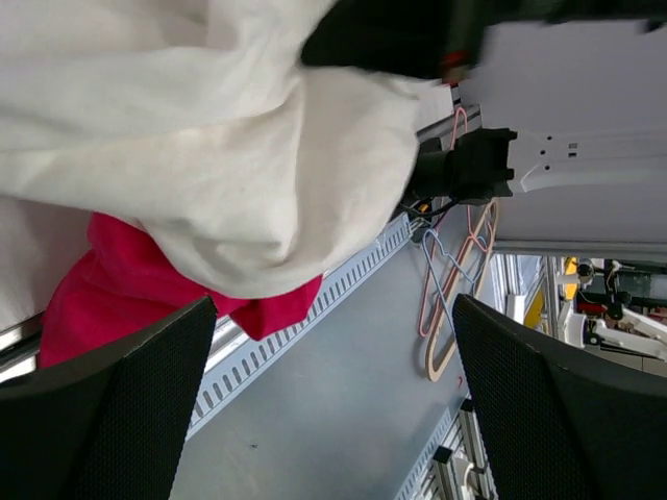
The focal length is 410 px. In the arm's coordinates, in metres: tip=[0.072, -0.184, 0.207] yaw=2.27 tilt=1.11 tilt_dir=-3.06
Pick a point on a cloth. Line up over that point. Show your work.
Cloth: at (123, 286)
Going straight down, the gripper lands at: (182, 279)
Gap right in the image: about -0.024 m
Gap up in the image: about -0.002 m
Image right, in the arm's axes = (cos(yaw), sin(yaw)) = (cos(2.27), sin(2.27)) = (-0.644, 0.765)
Image up, in the arm's axes = (-sin(yaw), cos(yaw)) = (-0.765, -0.644)
Move = gap right * image right + gap up * image up = -0.024 * (-0.644, 0.765) + (-0.002) * (-0.765, -0.644) = (0.017, -0.017) m
Goal = tip + move = (0.072, -0.184) + (0.017, -0.017) = (0.089, -0.201) m
Length of the move = sqrt(0.017^2 + (-0.017)^2) = 0.024 m
Lined up before the move (within 0.02 m)? 0.024 >= 0.02, so no
